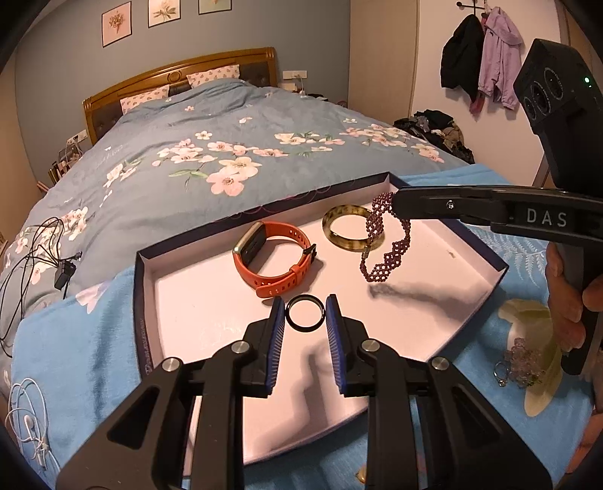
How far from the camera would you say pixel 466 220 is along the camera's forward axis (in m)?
0.103

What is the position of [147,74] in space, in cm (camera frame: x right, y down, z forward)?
(-130.9, -141.1, 119.7)

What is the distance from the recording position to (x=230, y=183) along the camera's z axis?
41.1cm

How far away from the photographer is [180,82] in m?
1.359

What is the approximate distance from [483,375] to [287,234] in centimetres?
21.5

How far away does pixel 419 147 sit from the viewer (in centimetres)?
67.8

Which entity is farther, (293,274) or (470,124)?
(470,124)

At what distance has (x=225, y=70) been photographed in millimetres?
1396

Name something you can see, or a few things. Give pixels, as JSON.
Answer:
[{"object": "round yellow-green bangle", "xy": [352, 228]}, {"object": "light blue blanket", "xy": [75, 339]}, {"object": "small metal ring", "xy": [501, 380]}, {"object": "thin black ring", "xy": [304, 313]}, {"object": "pale yellow shell-shaped dish", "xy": [543, 400]}, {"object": "dark purple beaded bracelet", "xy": [384, 245]}]

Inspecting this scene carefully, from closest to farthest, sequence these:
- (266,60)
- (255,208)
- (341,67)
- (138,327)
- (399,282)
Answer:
(138,327) < (399,282) < (255,208) < (266,60) < (341,67)

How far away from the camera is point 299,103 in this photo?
3.676 feet

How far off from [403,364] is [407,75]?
2.161 metres

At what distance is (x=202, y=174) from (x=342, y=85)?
2.422m

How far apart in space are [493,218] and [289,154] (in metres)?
0.550

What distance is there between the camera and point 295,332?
157 mm

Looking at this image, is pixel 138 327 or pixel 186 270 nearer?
pixel 138 327

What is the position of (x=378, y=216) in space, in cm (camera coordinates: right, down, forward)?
(4.9, -1.8, 14.7)

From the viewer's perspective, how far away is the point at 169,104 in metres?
1.242
